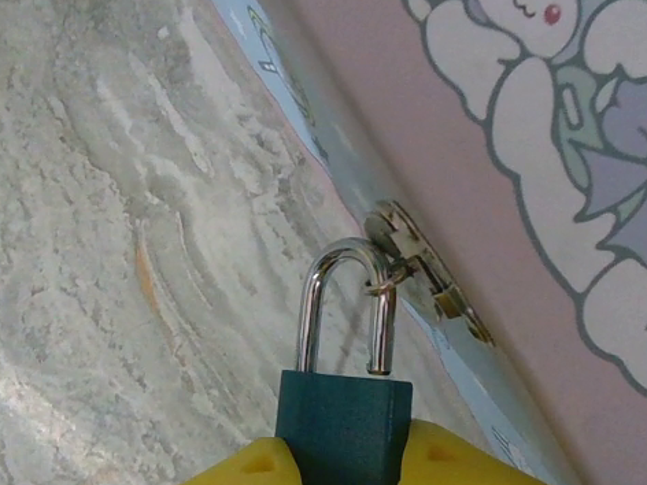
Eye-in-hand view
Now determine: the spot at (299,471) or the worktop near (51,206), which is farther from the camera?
The worktop near (51,206)
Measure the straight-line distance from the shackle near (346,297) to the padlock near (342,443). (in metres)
About 0.051 m
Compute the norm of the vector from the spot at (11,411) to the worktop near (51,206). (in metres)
About 0.049 m
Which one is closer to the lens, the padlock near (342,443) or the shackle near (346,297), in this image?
The padlock
